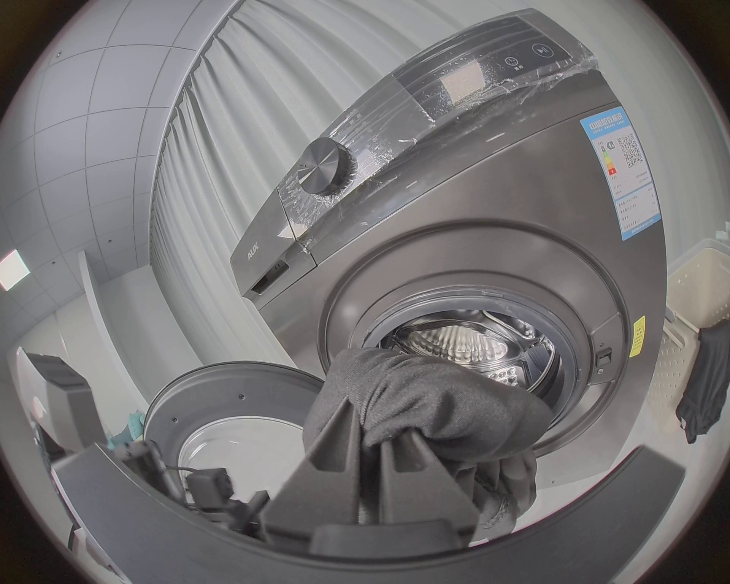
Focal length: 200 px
- What is the distance between the camera and the spot at (357, 170)? (Unit: cm) Round it. Leave out the unit.
= 17
- What is the distance between the camera and the spot at (217, 349)? (Unit: cm) Round it. Leave out the unit.
= 198
- What is the distance between the camera and the spot at (381, 138)? (Unit: cm) Round it. Leave out the unit.
= 15
- What is the distance between the camera and the spot at (539, 270)? (Unit: cm) Round it. Leave out the unit.
= 15
- What is the distance between the camera and the spot at (498, 182)? (Unit: cm) Round it. Leave out the unit.
= 13
- What is the distance between the camera and the spot at (227, 200)? (Unit: cm) Round it. Leave out the unit.
= 101
